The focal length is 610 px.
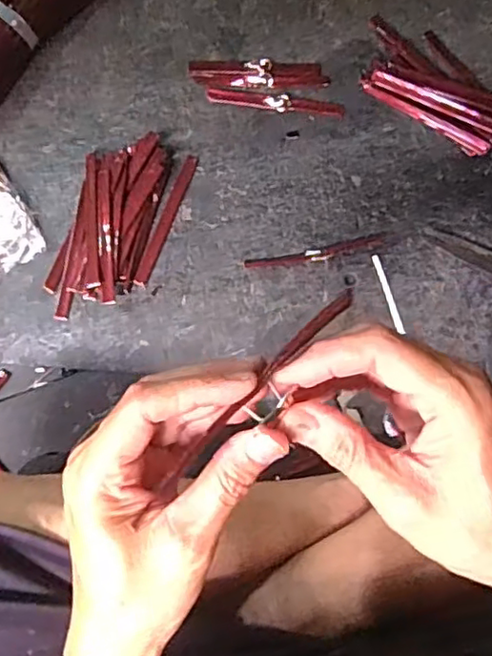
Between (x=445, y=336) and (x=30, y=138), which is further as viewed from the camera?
(x=30, y=138)

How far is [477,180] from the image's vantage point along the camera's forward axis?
59.9 centimetres

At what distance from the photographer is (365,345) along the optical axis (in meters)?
0.257

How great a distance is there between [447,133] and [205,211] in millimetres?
258

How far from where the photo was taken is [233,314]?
0.604 metres

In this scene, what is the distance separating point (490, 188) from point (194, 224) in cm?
29.9

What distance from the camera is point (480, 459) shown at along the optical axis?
0.248 m

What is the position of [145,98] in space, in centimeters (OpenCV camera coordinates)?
(-10.9, -25.0, 65.2)

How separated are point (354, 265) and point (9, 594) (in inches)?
15.67

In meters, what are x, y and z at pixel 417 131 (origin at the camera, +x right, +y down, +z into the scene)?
(0.176, -0.203, 0.615)

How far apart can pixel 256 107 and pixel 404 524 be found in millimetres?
493

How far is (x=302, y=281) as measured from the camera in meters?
0.605

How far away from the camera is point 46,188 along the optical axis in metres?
0.643

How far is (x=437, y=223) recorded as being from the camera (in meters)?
0.598

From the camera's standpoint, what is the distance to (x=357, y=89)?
0.629m

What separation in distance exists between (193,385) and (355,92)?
1.572 ft

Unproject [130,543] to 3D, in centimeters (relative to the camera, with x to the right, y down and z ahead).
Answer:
(-4.8, 8.9, 26.4)

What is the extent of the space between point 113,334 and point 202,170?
0.630ft

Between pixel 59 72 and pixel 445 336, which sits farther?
pixel 59 72

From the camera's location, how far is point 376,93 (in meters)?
0.618
